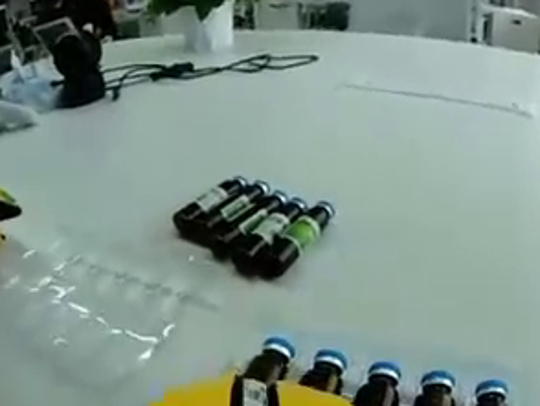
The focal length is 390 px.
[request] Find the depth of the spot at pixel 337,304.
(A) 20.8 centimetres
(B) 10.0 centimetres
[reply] A
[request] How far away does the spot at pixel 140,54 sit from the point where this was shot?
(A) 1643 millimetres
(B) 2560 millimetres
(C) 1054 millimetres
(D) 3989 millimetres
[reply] C
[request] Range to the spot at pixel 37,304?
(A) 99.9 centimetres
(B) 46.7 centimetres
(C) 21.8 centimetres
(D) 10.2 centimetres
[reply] C
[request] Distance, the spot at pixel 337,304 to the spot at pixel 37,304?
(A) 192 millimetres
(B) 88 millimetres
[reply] A
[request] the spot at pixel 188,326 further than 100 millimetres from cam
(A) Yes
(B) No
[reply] A
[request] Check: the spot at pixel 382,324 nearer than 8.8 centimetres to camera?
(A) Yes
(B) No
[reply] B
